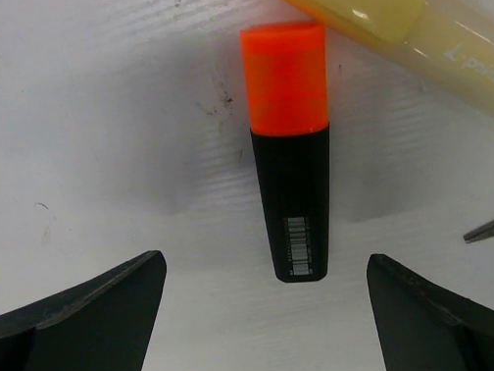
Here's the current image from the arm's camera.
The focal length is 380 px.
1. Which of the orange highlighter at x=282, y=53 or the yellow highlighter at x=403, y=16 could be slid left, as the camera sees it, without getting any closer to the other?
the orange highlighter
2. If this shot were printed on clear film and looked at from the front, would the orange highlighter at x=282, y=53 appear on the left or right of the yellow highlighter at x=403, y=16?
left
